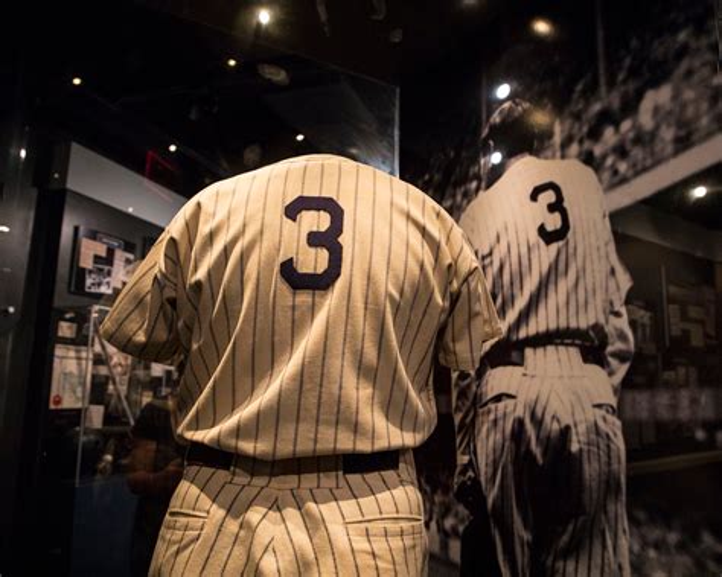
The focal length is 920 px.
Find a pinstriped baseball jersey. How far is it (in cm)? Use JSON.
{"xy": [306, 311], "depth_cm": 179.9}
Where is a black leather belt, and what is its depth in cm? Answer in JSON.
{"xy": [300, 462], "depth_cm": 175.9}
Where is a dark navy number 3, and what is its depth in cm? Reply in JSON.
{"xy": [317, 242], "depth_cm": 183.3}
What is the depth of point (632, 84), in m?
2.27
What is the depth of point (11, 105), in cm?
251.9
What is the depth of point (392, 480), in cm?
178.3
